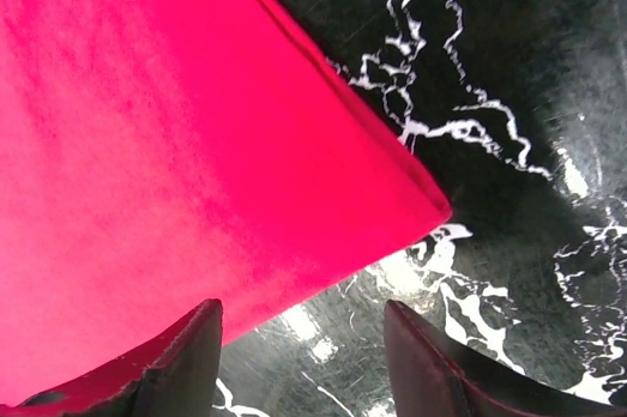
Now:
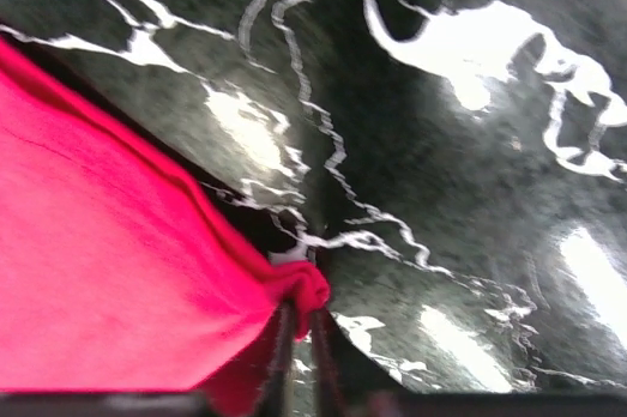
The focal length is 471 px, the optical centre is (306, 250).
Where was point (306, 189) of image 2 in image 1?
[418, 68]
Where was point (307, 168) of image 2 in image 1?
[423, 44]
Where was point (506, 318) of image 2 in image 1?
[602, 237]
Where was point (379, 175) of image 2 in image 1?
[493, 56]
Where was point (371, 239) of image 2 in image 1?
[473, 129]
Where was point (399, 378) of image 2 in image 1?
[476, 308]
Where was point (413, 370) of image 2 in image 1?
[493, 297]
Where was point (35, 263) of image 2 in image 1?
[152, 135]
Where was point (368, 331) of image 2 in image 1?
[453, 241]
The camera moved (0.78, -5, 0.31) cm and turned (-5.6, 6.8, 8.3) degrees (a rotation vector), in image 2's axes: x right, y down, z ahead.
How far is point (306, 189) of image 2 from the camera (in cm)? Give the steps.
In image 1: (418, 68)
Lens distortion: small
Without the rotation = (418, 68) rotated by (5.6, -6.8, -8.3) degrees = (333, 6)
Disparity in y = 6 - 189 = -183 px
Pixels from centre = 6 - 250 = -244 px
Depth = (focal length × move down - pixels from centre × move ahead) / disparity = (471 × (-5) - (-244) × 0.31) / (-183) = (-2355 - (-75.64)) / (-183) = -2279.36 / (-183) = 12.5 cm
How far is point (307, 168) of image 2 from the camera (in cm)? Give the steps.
In image 1: (423, 44)
Lens distortion: small
Without the rotation = (423, 44) rotated by (5.6, -6.8, -8.3) degrees = (335, -20)
Disparity in y = -20 - 168 = -188 px
Pixels from centre = -20 - 250 = -270 px
Depth = (focal length × move down - pixels from centre × move ahead) / disparity = (471 × (-5) - (-270) × 0.31) / (-188) = (-2355 - (-83.7)) / (-188) = -2271.3 / (-188) = 12.1 cm
